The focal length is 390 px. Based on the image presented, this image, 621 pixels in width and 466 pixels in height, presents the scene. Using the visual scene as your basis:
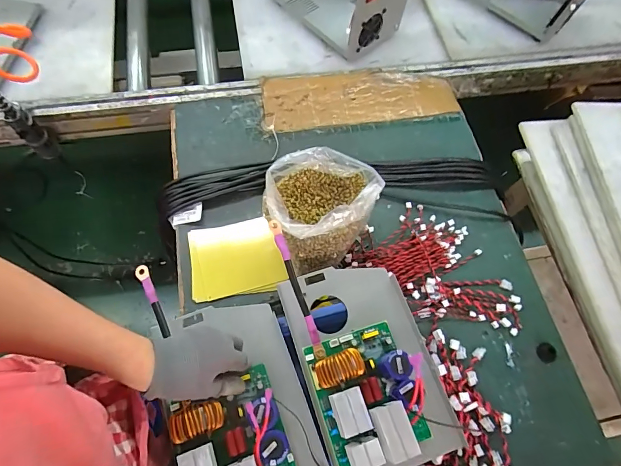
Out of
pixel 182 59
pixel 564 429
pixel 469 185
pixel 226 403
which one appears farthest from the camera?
pixel 182 59

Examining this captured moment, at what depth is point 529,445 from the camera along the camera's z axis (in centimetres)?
56.0

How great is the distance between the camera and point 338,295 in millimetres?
559

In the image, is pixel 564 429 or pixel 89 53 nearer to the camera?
pixel 564 429

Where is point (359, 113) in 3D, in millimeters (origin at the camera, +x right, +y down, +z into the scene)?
(103, -250, 808)

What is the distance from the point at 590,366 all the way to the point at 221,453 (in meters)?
1.213

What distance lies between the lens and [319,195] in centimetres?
62.3

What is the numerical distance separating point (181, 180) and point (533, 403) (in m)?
0.687

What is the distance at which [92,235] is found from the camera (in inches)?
56.80

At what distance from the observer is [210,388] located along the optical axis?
429 millimetres

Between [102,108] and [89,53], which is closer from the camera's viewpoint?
[102,108]

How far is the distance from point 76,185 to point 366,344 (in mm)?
1439

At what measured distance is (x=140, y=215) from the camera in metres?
1.445

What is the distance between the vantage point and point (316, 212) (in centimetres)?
61.4

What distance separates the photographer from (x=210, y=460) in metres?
0.401

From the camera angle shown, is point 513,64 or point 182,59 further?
point 182,59

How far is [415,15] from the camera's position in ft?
3.040

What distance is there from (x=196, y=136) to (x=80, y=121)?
24.4cm

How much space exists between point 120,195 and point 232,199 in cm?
98.5

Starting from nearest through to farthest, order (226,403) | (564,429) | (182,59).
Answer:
(226,403) < (564,429) < (182,59)

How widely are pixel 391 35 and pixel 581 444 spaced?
33.39 inches

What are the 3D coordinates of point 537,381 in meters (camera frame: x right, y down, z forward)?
(0.355, 0.232, 0.603)

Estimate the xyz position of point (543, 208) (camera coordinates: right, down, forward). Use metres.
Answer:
(0.396, -0.041, 0.657)
